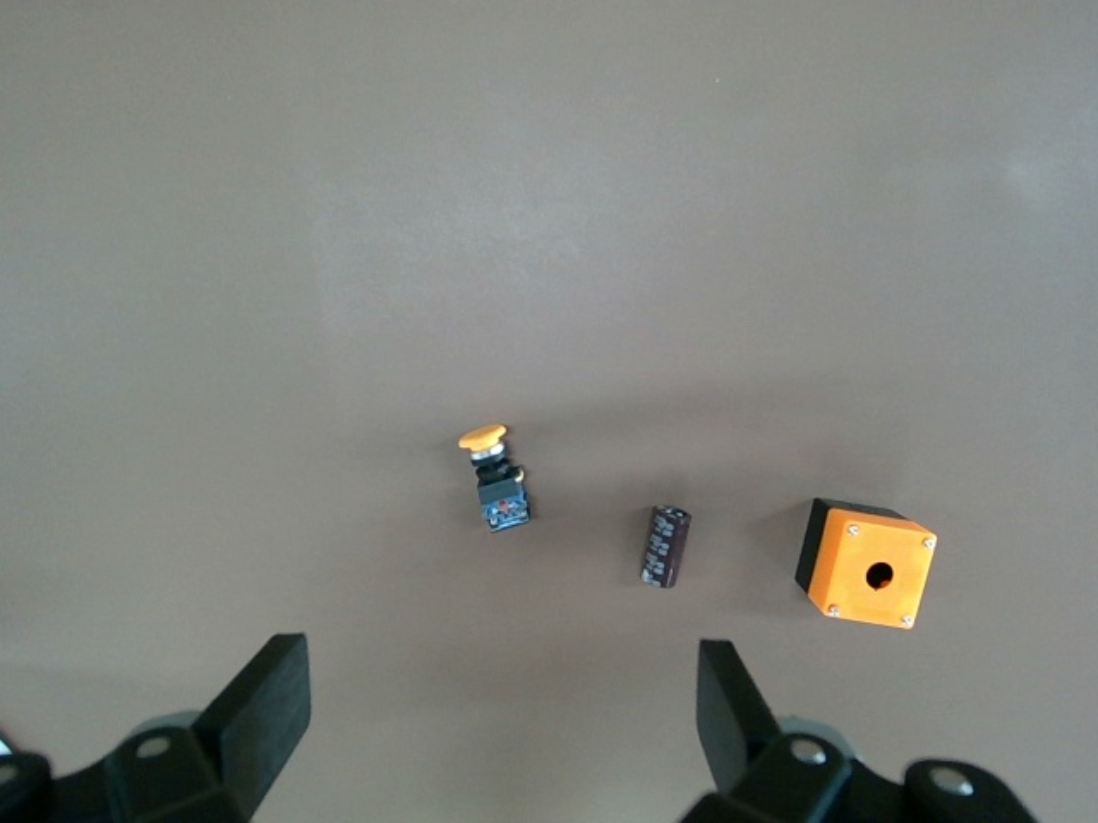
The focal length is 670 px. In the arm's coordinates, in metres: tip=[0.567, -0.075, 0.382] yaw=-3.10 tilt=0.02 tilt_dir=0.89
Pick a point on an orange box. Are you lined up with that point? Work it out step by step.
Orange box: pixel (863, 570)
Where the gripper would land: (541, 426)
Error right in the image ~ 0.242 m
Error up in the image ~ -0.104 m
Image right, in the arm's axes = (cos(yaw), sin(yaw)) = (cos(-3.10), sin(-3.10)) = (-0.999, -0.042)
Image up, in the arm's axes = (-sin(yaw), cos(yaw)) = (0.042, -0.999)
Move = error right * image right + error up * image up = 0.242 * (-0.999, -0.042) + (-0.104) * (0.042, -0.999) = (-0.246, 0.094) m
Goal = tip + move = (0.567, -0.075) + (-0.246, 0.094) = (0.321, 0.019) m
Distance to move = sqrt((-0.246)**2 + 0.094**2) = 0.263 m
Lined up (within 0.02 m)? 0.263 >= 0.02, so no
